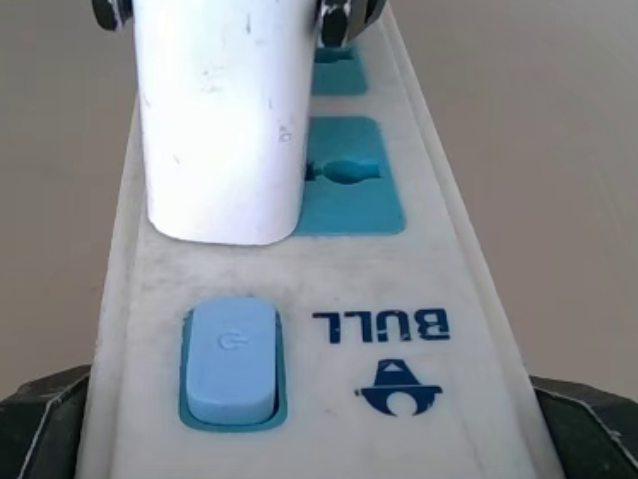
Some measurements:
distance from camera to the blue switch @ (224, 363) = 0.08 m
